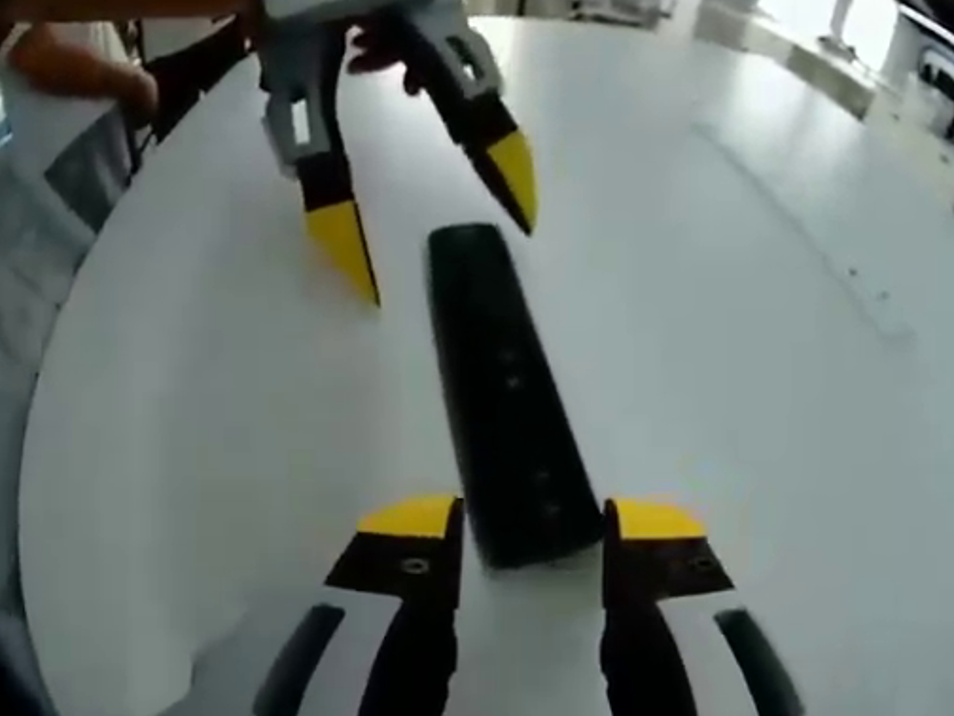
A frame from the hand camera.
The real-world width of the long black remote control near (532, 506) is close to 0.04 m.
